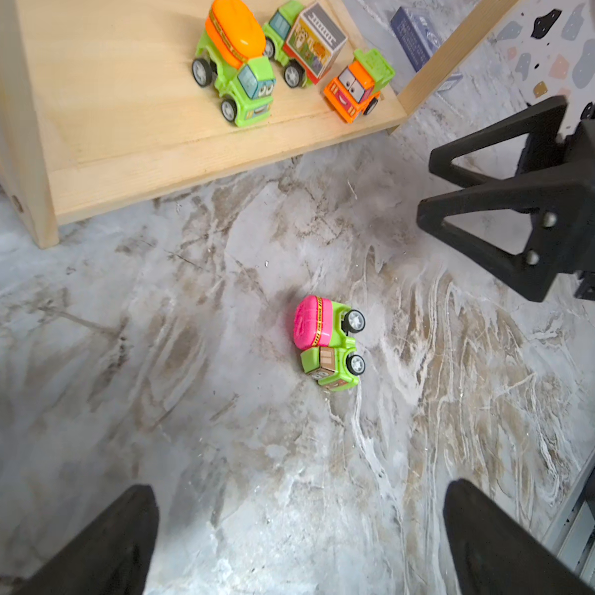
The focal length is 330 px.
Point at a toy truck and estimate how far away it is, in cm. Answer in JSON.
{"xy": [231, 65], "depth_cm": 18.1}
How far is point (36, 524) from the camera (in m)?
0.126
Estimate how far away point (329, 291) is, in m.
0.230
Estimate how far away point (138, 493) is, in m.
0.089
